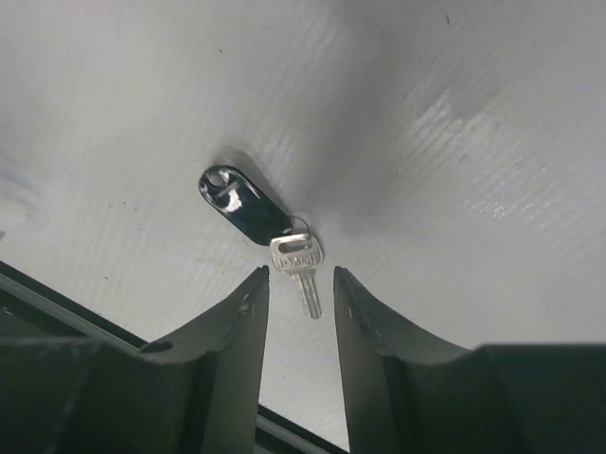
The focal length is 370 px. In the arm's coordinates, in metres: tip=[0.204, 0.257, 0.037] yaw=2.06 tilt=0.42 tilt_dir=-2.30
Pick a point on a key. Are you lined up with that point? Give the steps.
Key: at (297, 254)
Where the gripper would land: (310, 243)
Offset right in the picture ≈ -0.006 m
Offset up in the picture ≈ -0.007 m
Picture right, in the arm's axes = (cos(yaw), sin(yaw)) = (cos(2.06), sin(2.06)) = (-0.470, 0.883)
Picture up, in the arm's axes = (-sin(yaw), cos(yaw)) = (-0.883, -0.470)
Move = offset right * picture right + offset up * picture up = -0.006 * (-0.470, 0.883) + (-0.007) * (-0.883, -0.470) = (0.009, -0.002) m
Target = tip + move = (0.204, 0.257) + (0.009, -0.002) = (0.213, 0.255) m
Distance to move = sqrt(0.009^2 + (-0.002)^2) = 0.009 m
Lined up (within 0.02 m)? 0.009 < 0.02, so yes
